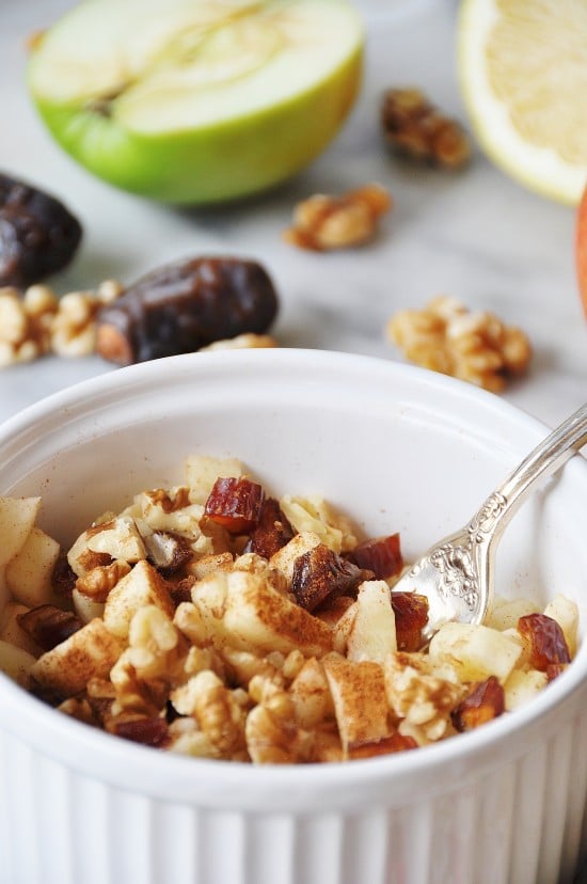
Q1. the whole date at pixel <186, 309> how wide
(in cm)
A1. 1.8 centimeters

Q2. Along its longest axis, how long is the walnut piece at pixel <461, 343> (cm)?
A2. 3.0 centimeters

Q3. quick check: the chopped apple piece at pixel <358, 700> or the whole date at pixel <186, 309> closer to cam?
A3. the chopped apple piece

